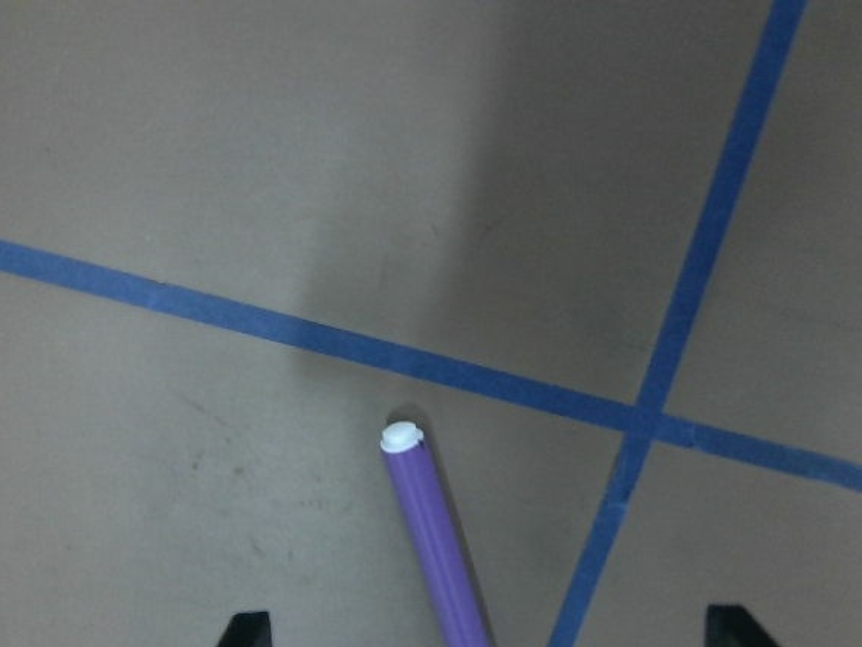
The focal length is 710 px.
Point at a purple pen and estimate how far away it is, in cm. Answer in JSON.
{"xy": [443, 581], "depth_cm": 25.5}
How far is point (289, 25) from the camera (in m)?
0.210
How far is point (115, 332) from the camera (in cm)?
23.4
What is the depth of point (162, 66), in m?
0.212
